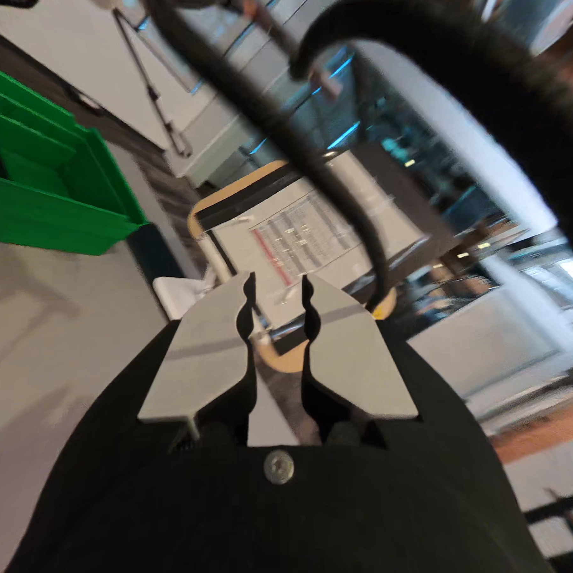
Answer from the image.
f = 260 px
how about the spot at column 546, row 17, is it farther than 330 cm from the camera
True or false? False.
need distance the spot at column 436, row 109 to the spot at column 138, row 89 290 cm.
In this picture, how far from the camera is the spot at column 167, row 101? 279 cm.
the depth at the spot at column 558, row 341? 311 cm.
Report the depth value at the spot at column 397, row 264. 41 cm.
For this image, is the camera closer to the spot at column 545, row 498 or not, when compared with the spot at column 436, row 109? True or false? False.
